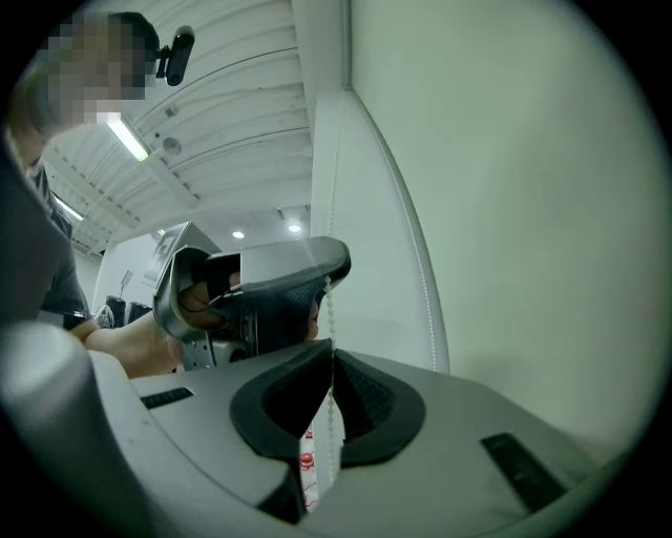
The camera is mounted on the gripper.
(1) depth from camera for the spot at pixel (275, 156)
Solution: approx. 1370mm
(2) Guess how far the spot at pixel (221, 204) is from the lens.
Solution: approx. 1712mm
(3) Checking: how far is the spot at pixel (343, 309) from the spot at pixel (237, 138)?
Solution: approx. 1784mm
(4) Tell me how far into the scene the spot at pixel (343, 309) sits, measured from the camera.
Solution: approx. 257mm
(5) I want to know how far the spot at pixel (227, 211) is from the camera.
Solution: approx. 1805mm
